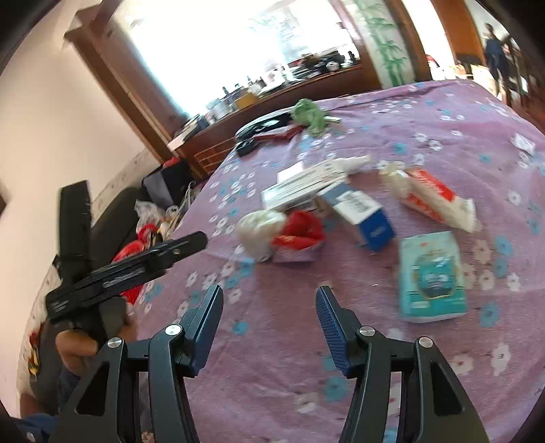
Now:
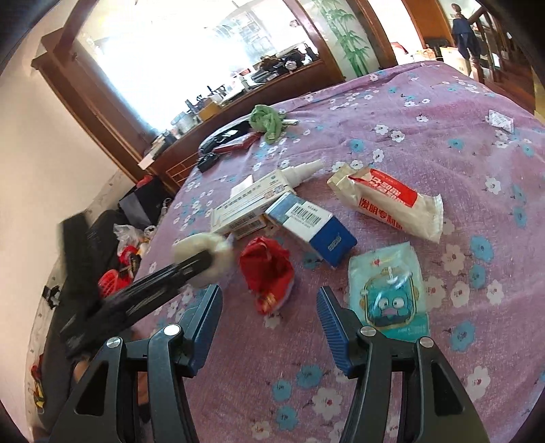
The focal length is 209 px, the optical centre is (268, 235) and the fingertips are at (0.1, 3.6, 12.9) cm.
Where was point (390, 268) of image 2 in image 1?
[436, 249]
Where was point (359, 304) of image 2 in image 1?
[410, 276]
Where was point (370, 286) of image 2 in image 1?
[419, 262]
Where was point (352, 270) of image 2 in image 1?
[403, 249]
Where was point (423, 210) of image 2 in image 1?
[460, 208]
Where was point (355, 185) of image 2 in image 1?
[407, 179]
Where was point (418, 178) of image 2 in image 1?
[454, 183]
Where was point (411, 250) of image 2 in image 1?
[451, 238]
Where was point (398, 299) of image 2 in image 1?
[442, 275]
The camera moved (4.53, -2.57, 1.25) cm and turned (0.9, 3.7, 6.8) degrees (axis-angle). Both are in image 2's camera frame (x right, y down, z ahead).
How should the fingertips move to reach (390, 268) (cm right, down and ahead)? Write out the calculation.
Same point in image 1: (436, 249)
Lens distortion: too large to triangulate
Depth ≈ 13.3 cm
Right of the camera ≈ 8.9 cm
Down from the camera ≈ 2.4 cm
From the fingertips = (right, down, depth) - fingertips = (8.9, 2.4, 13.3) - (0.1, 3.6, 12.9) = (8.8, -1.2, 0.4) cm
Would the fingertips close on that exact spot? no
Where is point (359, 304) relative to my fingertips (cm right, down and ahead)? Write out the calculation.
Same point in image 1: (410, 276)
Lens distortion: large, but it has little effect on this depth
Corrected for the turn = (410, 276) rotated by (-0.9, -3.7, -6.8) degrees = (395, 262)
Parallax in y = 262 - 304 = -42 px
Pixels from centre = 262 - 235 = 27 px
Depth = (focal length · move down - pixels from centre · move ahead) / parallax = (209 · (-2.57) - 27 · 1.25) / (-42) = (-537.13 - 33.75) / (-42) = -570.88 / (-42) = 13.6 cm
Right of the camera ≈ 6.6 cm
Down from the camera ≈ 5.0 cm
From the fingertips = (right, down, depth) - fingertips = (6.6, 5.0, 13.6) - (0.1, 3.6, 12.9) = (6.5, 1.4, 0.7) cm
Would the fingertips close on that exact spot? no
